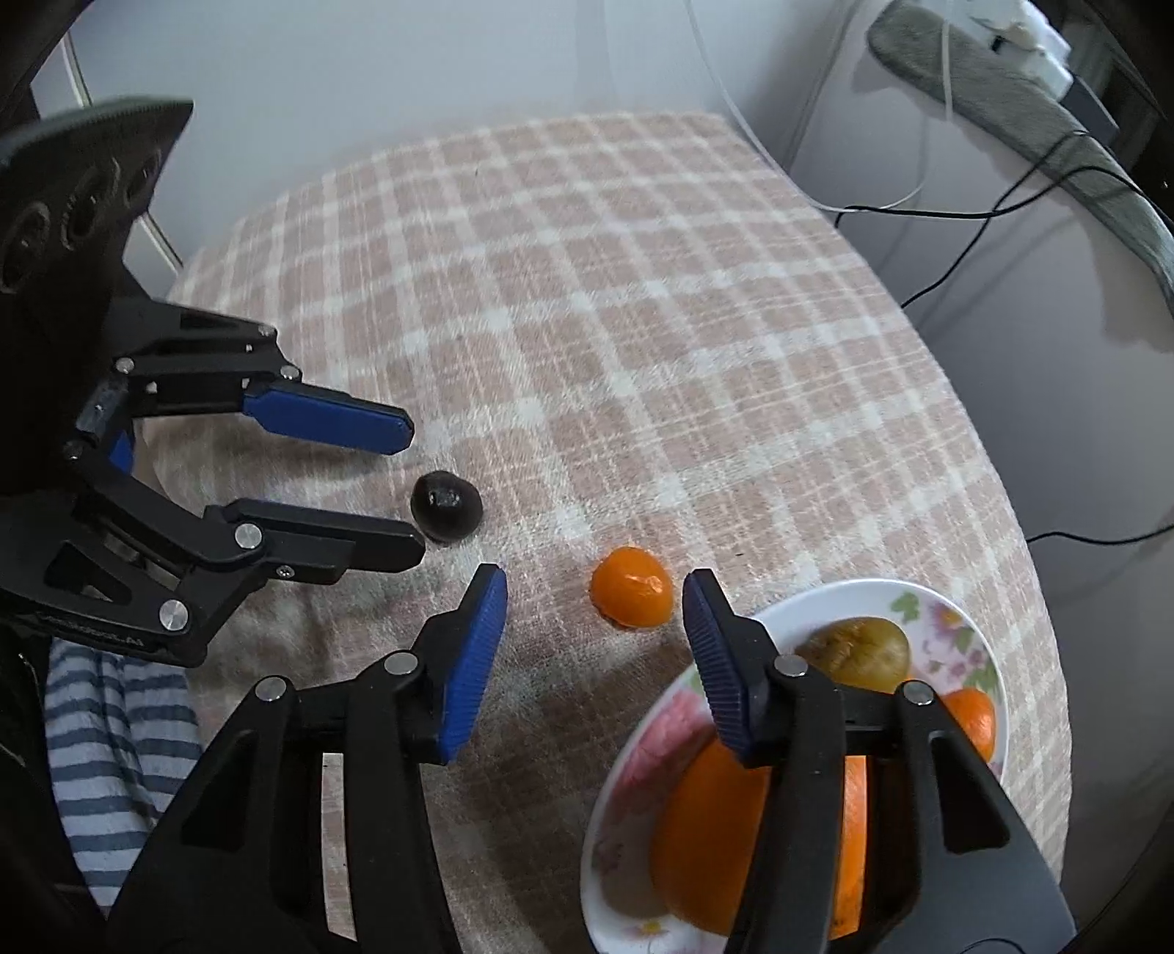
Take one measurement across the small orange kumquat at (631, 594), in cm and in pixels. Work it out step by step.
True span ≈ 2.7 cm
Endpoints: (631, 547), (631, 630)
Span in pixels = 630 − 547 = 83 px
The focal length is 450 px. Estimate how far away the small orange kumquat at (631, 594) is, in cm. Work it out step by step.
Distance = focal length × true span / span in pixels = 450 × 2.7 / 83 = 14.6 cm
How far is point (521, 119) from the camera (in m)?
0.277
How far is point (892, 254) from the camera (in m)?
0.337
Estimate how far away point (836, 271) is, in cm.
22.8
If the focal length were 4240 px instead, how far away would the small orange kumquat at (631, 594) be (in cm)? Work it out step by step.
Distance = focal length × true span / span in pixels = 4240 × 2.7 / 83 = 137.9 cm
